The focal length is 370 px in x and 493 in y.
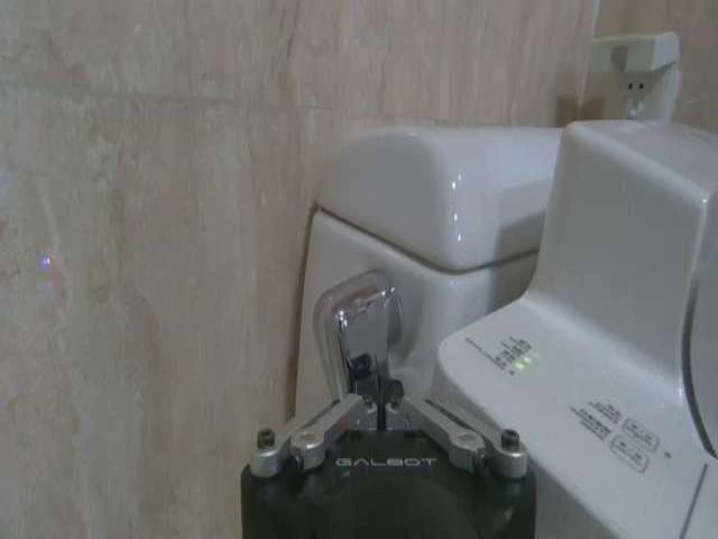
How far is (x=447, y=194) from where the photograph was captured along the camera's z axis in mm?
214

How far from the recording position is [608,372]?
0.570ft

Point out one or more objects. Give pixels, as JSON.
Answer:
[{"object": "chrome flush lever", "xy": [357, 325]}]

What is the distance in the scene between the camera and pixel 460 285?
0.707 ft

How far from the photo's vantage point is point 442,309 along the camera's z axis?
21.6cm

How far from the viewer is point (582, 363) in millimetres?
177

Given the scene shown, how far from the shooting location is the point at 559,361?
0.582 feet

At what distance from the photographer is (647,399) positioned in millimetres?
164
